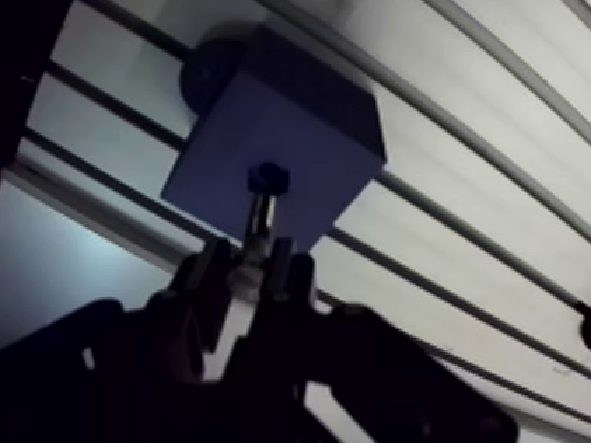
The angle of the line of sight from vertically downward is 36 deg.
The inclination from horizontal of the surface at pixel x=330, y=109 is 89 deg.
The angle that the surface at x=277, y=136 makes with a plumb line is 89 deg.
